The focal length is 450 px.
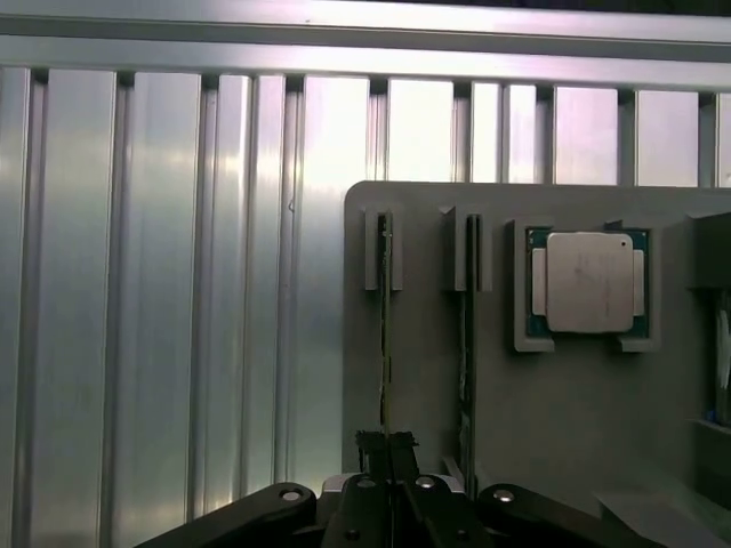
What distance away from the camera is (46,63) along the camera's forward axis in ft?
0.68

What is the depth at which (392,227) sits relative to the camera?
0.596 feet

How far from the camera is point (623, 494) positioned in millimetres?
203

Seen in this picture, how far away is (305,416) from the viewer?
0.21 m

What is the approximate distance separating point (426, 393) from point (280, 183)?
117mm

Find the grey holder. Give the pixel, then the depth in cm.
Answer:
(547, 434), 20.2 cm

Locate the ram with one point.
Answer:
(385, 331)

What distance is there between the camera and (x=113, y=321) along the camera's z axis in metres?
0.21

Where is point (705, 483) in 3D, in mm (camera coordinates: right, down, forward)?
(153, 92, 199)

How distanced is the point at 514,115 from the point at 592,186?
0.162ft

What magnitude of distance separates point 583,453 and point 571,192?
0.392 feet

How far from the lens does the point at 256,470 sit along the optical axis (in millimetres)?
206

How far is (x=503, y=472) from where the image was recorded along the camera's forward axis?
20.1cm

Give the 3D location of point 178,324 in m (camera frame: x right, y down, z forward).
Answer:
(-0.086, 0.021, 0.207)

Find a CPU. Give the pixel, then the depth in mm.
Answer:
(588, 282), 190 mm

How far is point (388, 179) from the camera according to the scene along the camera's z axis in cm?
21.1

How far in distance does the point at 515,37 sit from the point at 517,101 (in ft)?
0.10
